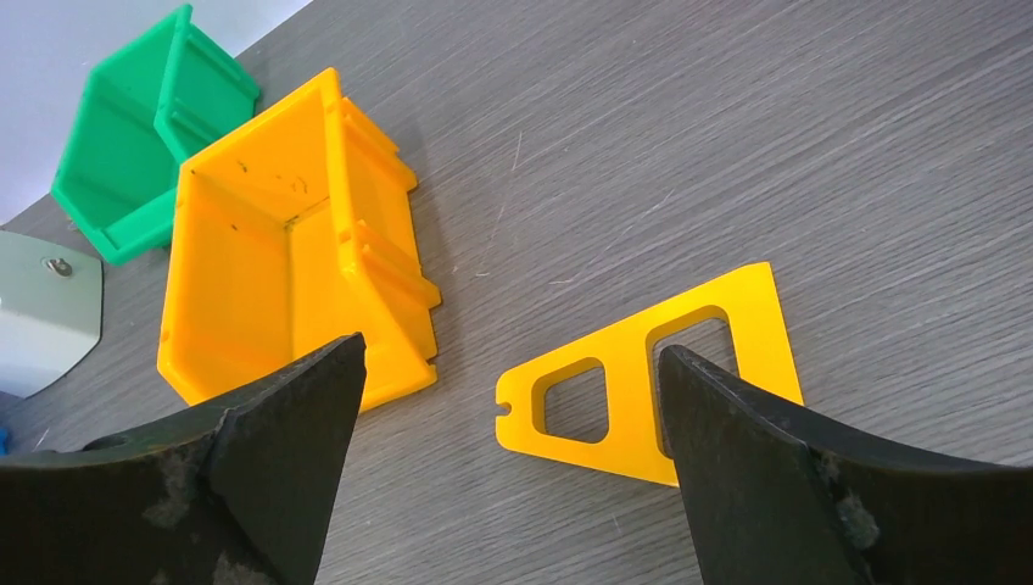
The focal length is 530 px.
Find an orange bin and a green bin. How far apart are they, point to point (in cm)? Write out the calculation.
Orange bin: at (295, 273), depth ≈ 35.1 cm
Green bin: at (169, 94), depth ≈ 36.7 cm
Offset in the image plane ≈ 15.9 cm
Depth offset = 36.7 - 35.1 = 1.6 cm
Total distance = √(offset in the image plane² + depth offset²) = √(15.9² + 1.6²) = 16.0 cm
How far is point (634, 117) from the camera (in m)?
0.29
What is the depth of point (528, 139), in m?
0.32
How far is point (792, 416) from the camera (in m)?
0.09
